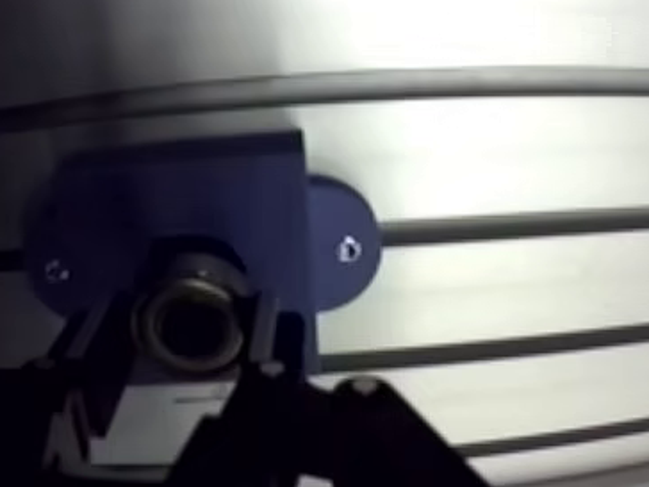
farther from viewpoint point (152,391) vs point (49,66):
Point (152,391).
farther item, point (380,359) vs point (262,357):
Point (380,359).
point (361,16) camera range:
0.196 m.
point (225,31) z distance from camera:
0.196 m.
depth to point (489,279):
0.236 m.
